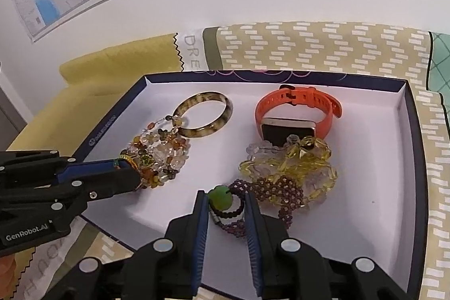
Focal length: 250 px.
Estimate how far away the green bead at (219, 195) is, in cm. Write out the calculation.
Actual span ≈ 1.3 cm
Opposite edges: (215, 187), (226, 209)
Span in the image = sqrt((226 - 215)^2 + (209 - 187)^2) = 25 px
Depth = focal length * actual span / span in the image = 250 * 1.3 / 25 = 13.0 cm
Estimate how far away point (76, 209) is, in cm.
12.4
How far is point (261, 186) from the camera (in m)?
0.157
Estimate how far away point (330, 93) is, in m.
0.207
